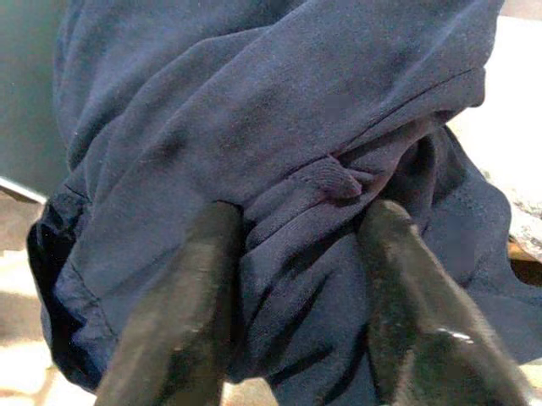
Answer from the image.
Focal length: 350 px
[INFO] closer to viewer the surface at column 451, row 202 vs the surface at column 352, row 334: The surface at column 352, row 334
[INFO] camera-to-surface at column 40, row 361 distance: 0.584 m
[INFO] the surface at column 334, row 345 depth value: 0.085 m
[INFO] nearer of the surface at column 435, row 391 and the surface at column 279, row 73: The surface at column 435, row 391
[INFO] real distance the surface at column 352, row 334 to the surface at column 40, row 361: 0.692 m
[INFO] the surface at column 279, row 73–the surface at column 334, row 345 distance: 0.069 m
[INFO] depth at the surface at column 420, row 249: 0.072 m
